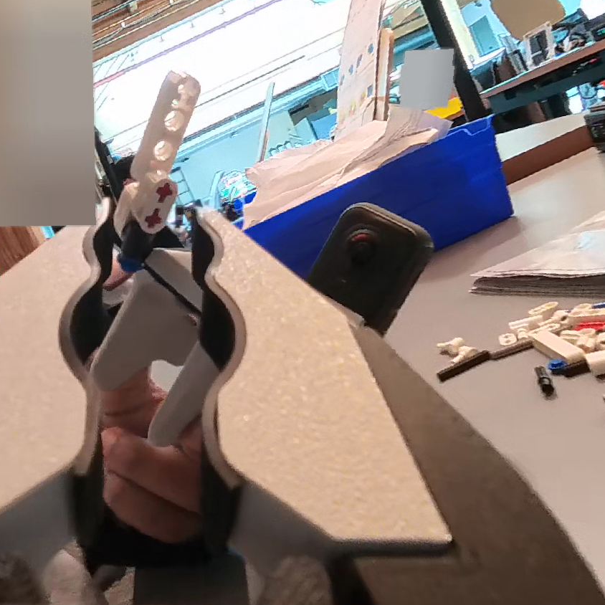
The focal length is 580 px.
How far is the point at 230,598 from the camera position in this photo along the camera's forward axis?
229 millimetres

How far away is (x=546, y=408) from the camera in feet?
0.95

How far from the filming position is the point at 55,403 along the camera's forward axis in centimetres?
7.4

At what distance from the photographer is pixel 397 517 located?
0.238 feet

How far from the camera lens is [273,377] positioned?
8.6cm
